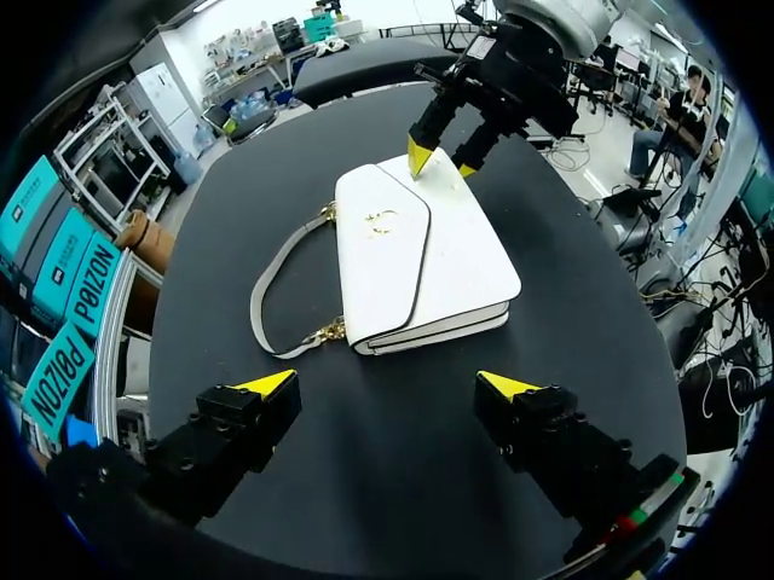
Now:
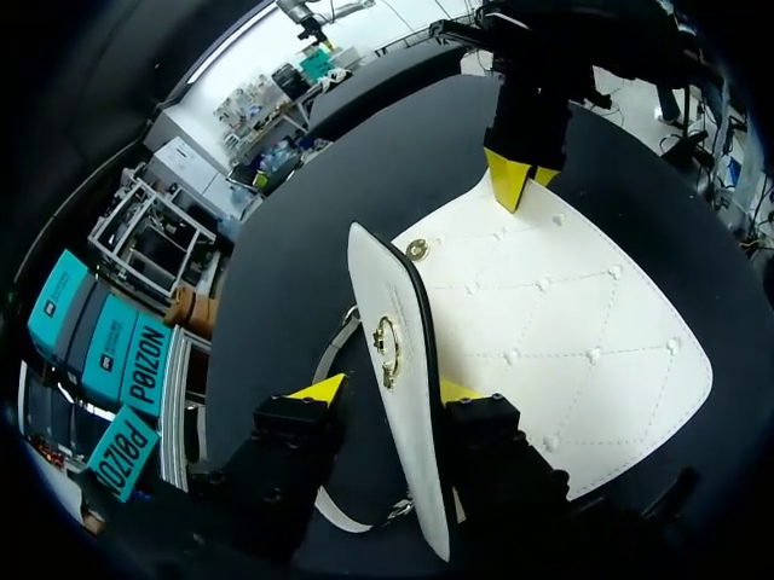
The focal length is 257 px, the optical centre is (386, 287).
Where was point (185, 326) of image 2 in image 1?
[134, 251]
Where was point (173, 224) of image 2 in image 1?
[133, 151]
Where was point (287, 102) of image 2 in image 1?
[277, 54]
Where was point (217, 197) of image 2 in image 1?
[181, 132]
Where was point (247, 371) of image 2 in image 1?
[206, 277]
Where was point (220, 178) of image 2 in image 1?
[189, 114]
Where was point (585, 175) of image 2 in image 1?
[495, 181]
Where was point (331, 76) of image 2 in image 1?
[329, 44]
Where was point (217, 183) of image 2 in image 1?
[185, 118]
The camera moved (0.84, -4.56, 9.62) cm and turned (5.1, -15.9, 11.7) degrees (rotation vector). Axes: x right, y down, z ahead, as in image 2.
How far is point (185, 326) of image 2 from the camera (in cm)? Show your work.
Match in image 1: (134, 251)
Lens distortion: too large to triangulate
Estimated depth ≈ 73.1 cm
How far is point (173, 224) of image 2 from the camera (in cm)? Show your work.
Match in image 1: (133, 151)
Lens distortion: too large to triangulate
Estimated depth ≈ 241.2 cm
